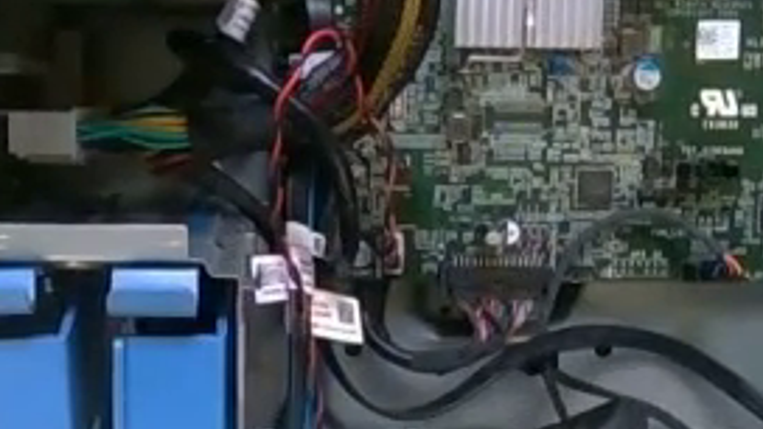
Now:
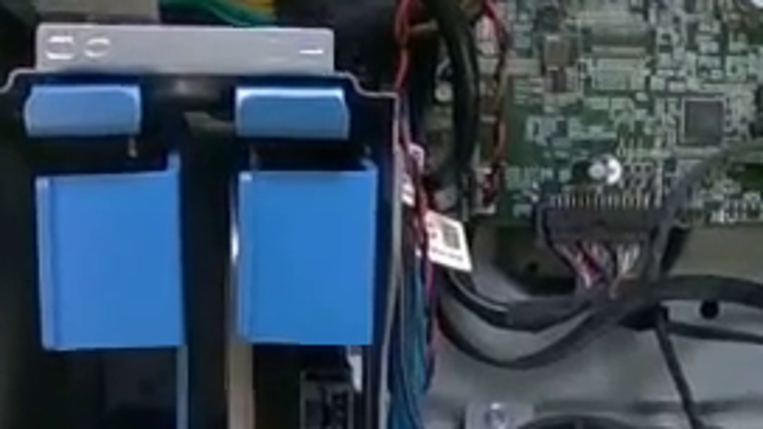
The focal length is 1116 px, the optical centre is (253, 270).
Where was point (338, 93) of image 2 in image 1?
[192, 275]
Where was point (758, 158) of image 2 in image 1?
[644, 221]
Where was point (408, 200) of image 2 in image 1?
[290, 300]
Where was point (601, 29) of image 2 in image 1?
[502, 107]
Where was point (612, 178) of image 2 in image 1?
[511, 239]
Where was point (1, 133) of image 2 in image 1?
out of view
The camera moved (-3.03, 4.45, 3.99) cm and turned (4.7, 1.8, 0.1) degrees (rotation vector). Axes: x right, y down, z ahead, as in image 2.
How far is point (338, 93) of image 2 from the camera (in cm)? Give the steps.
In image 1: (192, 275)
Lens distortion: small
With the camera's turn undone = (192, 275) rotated by (-4.7, -1.8, -0.1) degrees = (157, 367)
Shift in y = 367 - 93 = 274 px
Pixels from centre = 367 - 270 = 97 px
Depth = (focal length × move down - pixels from centre × move ahead) / shift = (1116 × 4.45 - 97 × 3.99) / 274 = (4966.2 - 387.03) / 274 = 4579.17 / 274 = 16.7 cm
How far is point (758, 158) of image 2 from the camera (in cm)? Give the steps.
In image 1: (644, 221)
Lens distortion: small
With the camera's turn undone = (644, 221) rotated by (-4.7, -1.8, -0.1) degrees = (605, 312)
Shift in y = 312 - 158 = 154 px
Pixels from centre = 312 - 270 = 42 px
Depth = (focal length × move down - pixels from centre × move ahead) / shift = (1116 × 4.45 - 42 × 3.99) / 154 = (4966.2 - 167.58) / 154 = 4798.62 / 154 = 31.2 cm
